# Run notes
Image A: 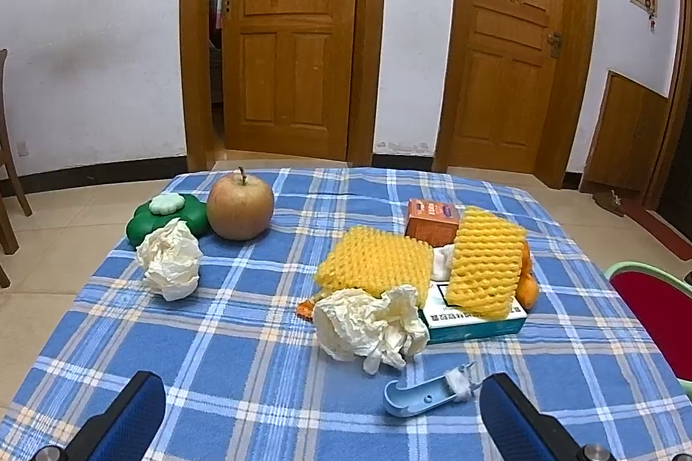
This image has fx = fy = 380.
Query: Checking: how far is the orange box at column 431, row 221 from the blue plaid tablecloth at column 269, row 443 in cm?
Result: approx. 24.0 centimeters
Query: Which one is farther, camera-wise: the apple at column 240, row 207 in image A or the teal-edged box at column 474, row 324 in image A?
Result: the apple
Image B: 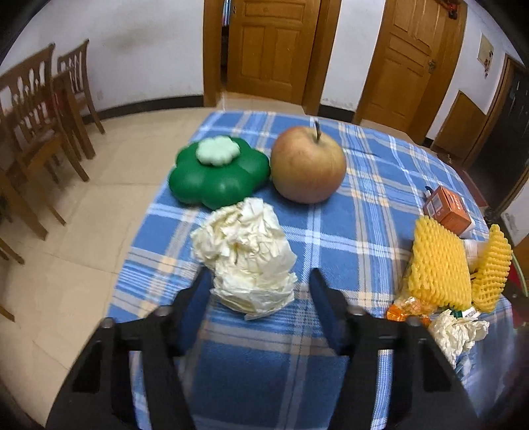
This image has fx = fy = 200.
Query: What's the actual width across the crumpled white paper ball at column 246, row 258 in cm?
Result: approx. 4.4 centimeters
